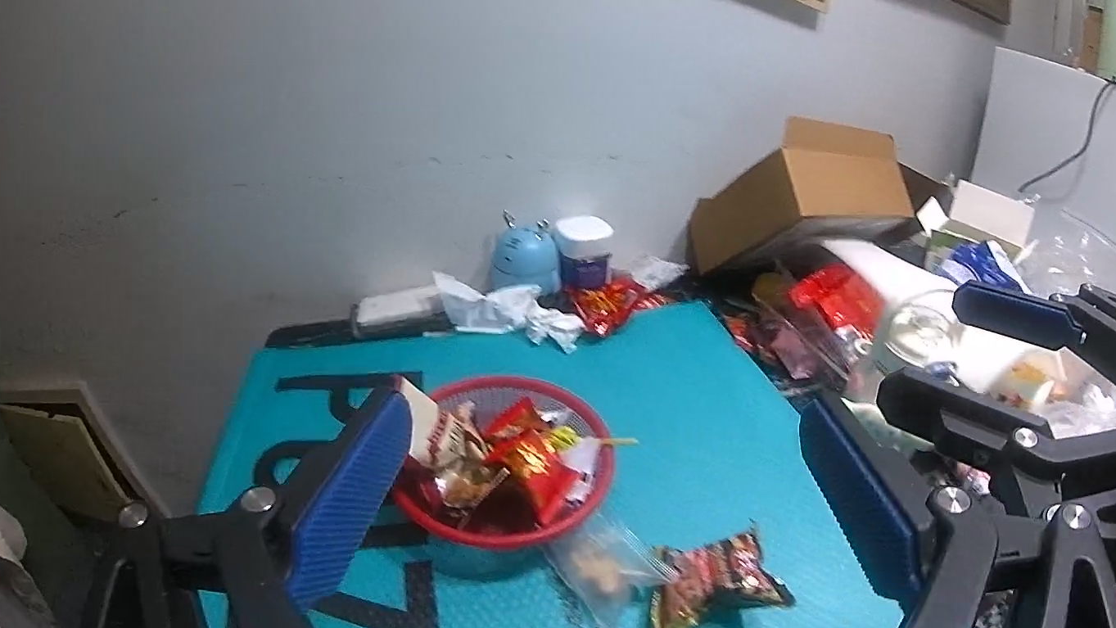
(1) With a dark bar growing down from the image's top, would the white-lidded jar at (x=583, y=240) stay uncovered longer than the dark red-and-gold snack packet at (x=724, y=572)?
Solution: no
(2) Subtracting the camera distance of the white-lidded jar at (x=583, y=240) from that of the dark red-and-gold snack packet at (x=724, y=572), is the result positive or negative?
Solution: negative
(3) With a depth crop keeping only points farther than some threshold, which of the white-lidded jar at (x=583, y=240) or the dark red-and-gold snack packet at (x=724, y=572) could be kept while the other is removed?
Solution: the white-lidded jar
